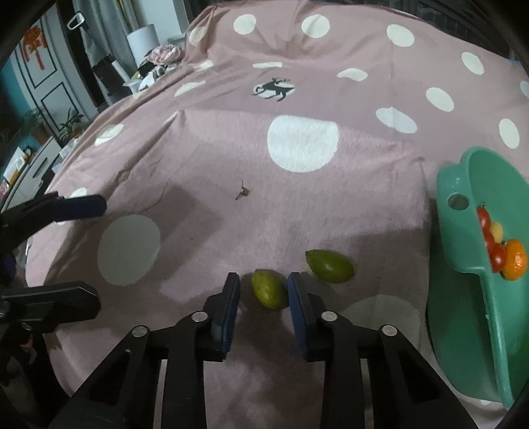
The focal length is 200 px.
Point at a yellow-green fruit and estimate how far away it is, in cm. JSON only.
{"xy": [267, 285], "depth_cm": 11.5}
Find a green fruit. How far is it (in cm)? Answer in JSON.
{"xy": [329, 265], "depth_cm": 11.8}
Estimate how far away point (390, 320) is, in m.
0.087
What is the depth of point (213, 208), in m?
0.168
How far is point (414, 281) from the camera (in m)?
0.090
